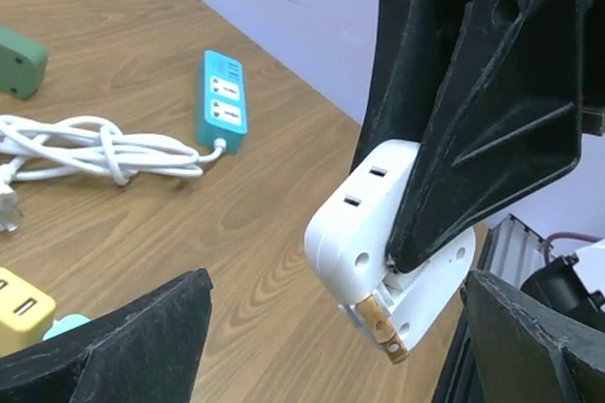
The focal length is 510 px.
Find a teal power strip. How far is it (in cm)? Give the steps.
Location: (222, 112)
Edge pixels: (197, 102), (244, 102)
Apparent size = 244 - 197 = 47 px
Actual size ≈ 5.5 cm
Distance from the camera = focal length × actual size / apparent size = 510 × 5.5 / 47 = 59.7 cm
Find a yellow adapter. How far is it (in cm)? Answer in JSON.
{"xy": [7, 314], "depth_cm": 25.7}
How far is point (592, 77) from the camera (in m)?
0.171
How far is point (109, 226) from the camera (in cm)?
42.1
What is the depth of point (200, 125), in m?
0.553
